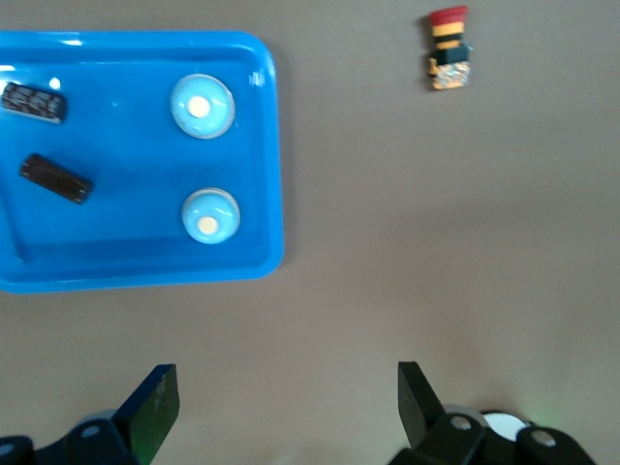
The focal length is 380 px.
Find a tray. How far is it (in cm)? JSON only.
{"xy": [136, 270], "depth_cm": 43.6}
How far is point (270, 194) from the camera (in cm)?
41.2
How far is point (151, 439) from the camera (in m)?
0.125
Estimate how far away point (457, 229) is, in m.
0.484
